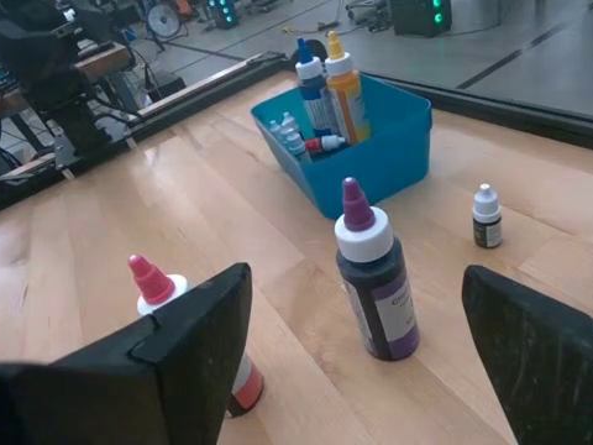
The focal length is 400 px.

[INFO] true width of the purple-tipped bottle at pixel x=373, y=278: 3 centimetres.
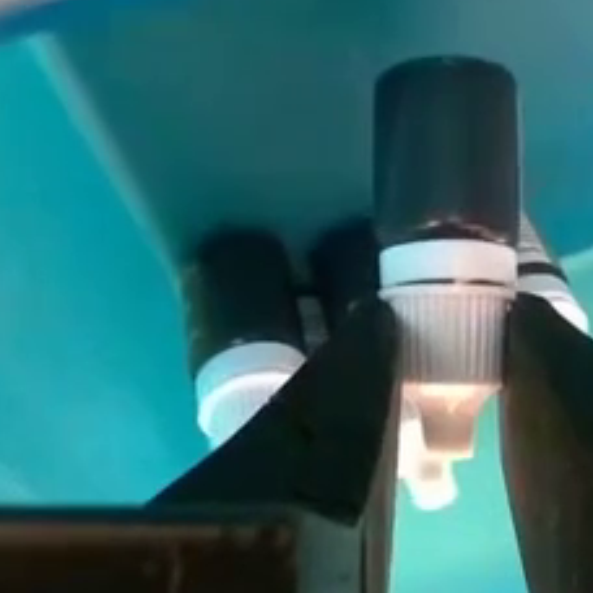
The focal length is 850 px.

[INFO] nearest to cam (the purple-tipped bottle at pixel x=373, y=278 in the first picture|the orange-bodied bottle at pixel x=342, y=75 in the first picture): The purple-tipped bottle.
